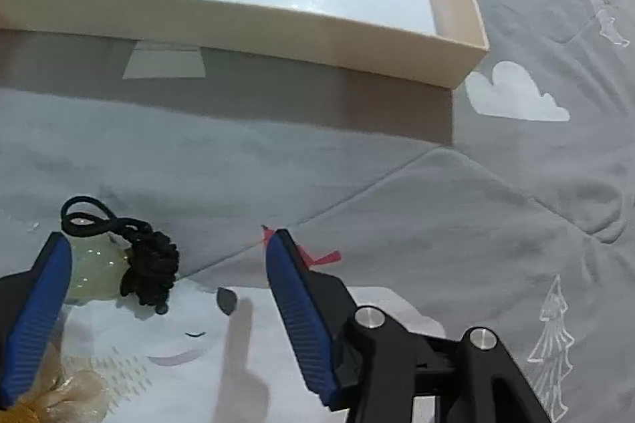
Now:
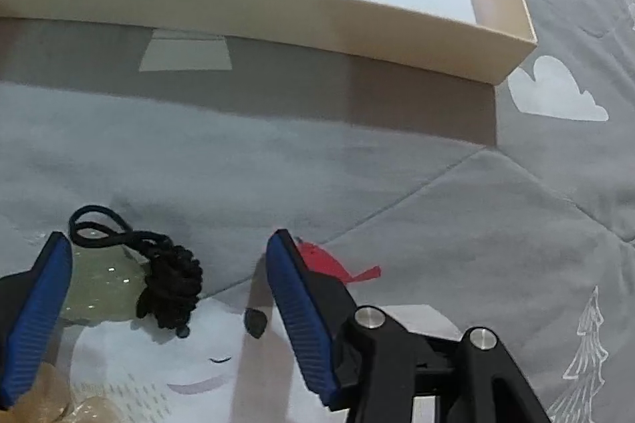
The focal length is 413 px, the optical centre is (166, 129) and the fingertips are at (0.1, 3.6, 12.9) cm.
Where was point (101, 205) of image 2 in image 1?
[89, 196]
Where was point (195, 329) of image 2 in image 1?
[173, 306]
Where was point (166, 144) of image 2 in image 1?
[147, 143]
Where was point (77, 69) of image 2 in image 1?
[69, 77]
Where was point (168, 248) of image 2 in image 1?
[149, 233]
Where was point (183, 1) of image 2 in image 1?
[162, 16]
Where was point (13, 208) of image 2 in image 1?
[10, 201]
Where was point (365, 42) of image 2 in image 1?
[330, 52]
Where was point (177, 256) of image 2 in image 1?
[156, 241]
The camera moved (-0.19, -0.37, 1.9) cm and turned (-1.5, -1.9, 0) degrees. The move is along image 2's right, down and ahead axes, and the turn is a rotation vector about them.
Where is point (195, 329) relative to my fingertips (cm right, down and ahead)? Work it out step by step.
Same point in image 1: (173, 306)
Lens distortion: too large to triangulate
Estimated depth ≈ 12.0 cm
Right of the camera ≈ 0.9 cm
Down from the camera ≈ 6.4 cm
Offset = (right, down, depth) - fingertips = (0.9, 6.4, 12.0) - (0.1, 3.6, 12.9) = (0.8, 2.8, -0.9) cm
Is that point where the fingertips would close? no
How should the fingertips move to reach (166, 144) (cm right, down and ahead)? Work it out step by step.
Same point in image 1: (147, 143)
Lens distortion: too large to triangulate
Estimated depth ≈ 14.6 cm
Right of the camera = (x - centre x) × depth / focal length = (166 - 166) × 14.6 / 413 = 0.0 cm
Down from the camera = (y - centre y) × depth / focal length = (144 - 129) × 14.6 / 413 = 0.5 cm
Offset = (right, down, depth) - fingertips = (0.0, 0.5, 14.6) - (0.1, 3.6, 12.9) = (-0.1, -3.1, 1.7) cm
Is that point where the fingertips would close? no
